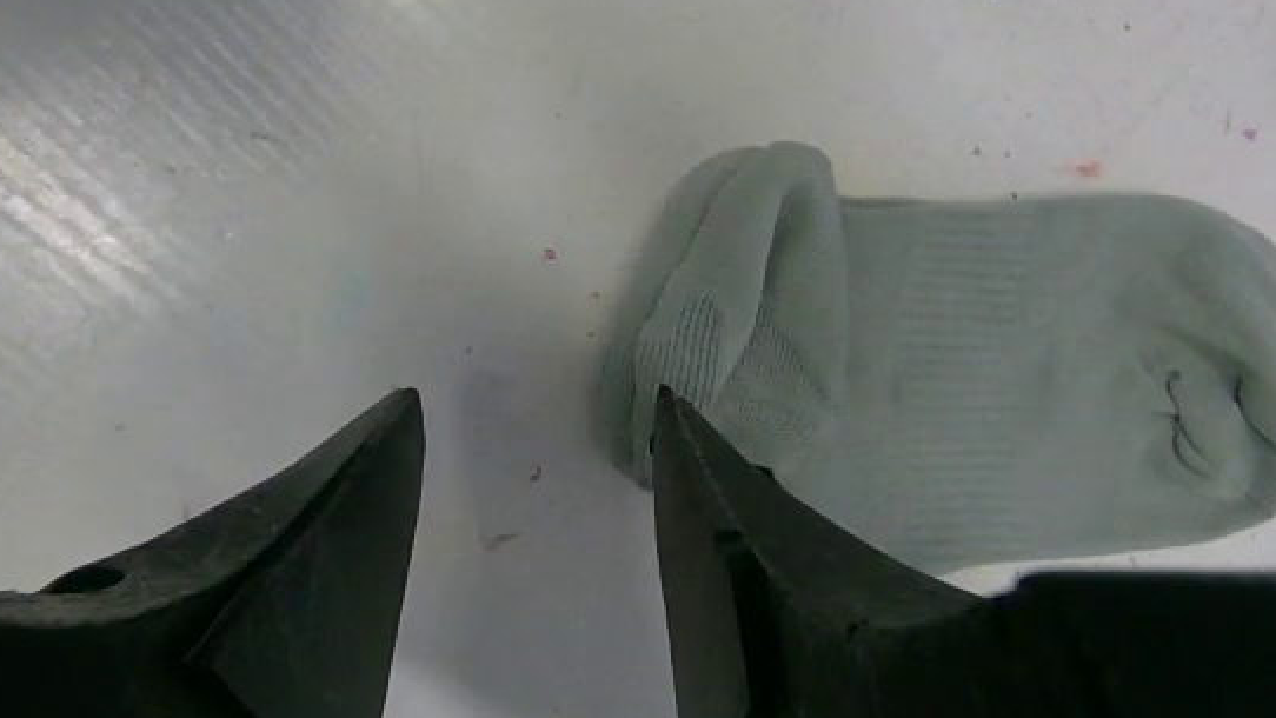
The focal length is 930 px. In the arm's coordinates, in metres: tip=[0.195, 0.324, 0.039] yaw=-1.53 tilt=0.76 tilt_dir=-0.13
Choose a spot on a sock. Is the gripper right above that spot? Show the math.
Sock: pixel (1048, 377)
Spot straight below the gripper: (517, 380)
Gap right in the image ≈ 0.114 m
Gap up in the image ≈ -0.003 m
Image right, in the arm's axes = (cos(yaw), sin(yaw)) = (cos(-1.53), sin(-1.53)) = (0.041, -0.999)
Image up, in the arm's axes = (-sin(yaw), cos(yaw)) = (0.999, 0.041)
Move = gap right * image right + gap up * image up = 0.114 * (0.041, -0.999) + (-0.003) * (0.999, 0.041) = (0.002, -0.114) m
Goal = tip + move = (0.195, 0.324) + (0.002, -0.114) = (0.197, 0.210) m
Distance to move = sqrt(0.002^2 + (-0.114)^2) = 0.114 m
Lined up (within 0.02 m)? 0.114 >= 0.02, so no
